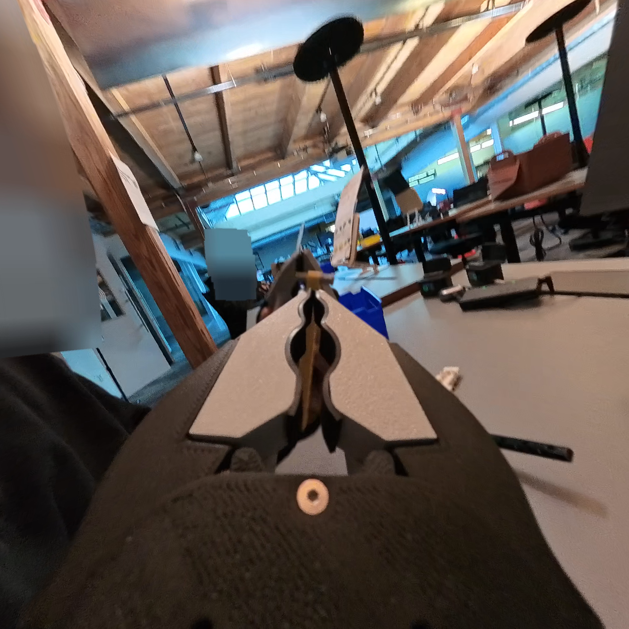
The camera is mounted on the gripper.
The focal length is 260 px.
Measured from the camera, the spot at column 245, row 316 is 220.9 centimeters away.
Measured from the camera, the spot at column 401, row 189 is 265.8 centimeters away.
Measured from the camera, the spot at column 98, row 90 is 248.5 centimeters away.
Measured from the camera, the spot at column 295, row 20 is 190.9 centimeters away.
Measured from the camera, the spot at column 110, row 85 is 179.1 centimeters away.
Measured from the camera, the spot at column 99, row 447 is 27.8 centimeters away.
